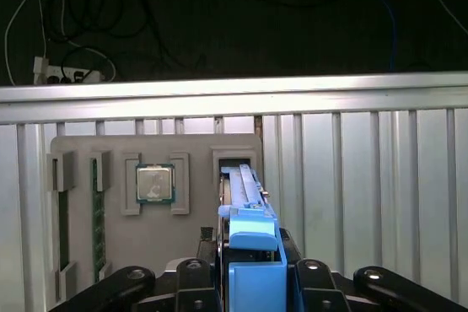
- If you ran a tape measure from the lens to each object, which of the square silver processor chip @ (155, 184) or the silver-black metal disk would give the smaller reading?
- the silver-black metal disk
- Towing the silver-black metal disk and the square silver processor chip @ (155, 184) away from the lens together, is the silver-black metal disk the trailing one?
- yes
